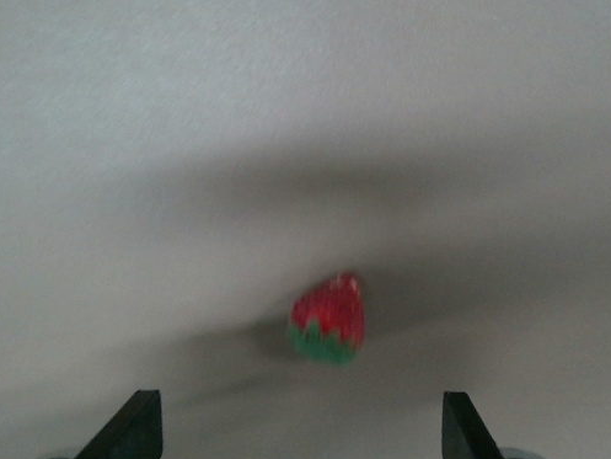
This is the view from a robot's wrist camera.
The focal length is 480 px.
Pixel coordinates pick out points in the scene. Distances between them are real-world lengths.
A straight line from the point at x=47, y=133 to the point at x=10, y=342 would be 3.4 inches long.
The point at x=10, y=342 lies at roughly 7.9 inches from the camera.
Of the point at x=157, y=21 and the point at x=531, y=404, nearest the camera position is the point at x=157, y=21.
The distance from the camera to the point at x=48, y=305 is 7.8 inches.
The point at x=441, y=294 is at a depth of 8.2 inches.
